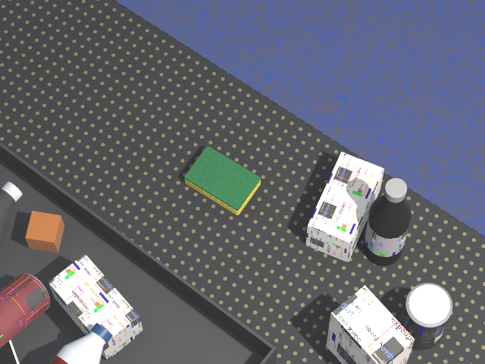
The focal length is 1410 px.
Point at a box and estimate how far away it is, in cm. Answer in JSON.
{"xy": [95, 304], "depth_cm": 204.2}
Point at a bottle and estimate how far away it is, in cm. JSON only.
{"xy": [387, 224], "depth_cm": 200.8}
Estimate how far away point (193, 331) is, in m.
2.105
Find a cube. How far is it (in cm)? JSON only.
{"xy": [45, 231], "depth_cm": 212.3}
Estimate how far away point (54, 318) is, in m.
2.116
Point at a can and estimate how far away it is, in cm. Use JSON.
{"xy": [427, 315], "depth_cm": 198.6}
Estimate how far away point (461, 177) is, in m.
3.235
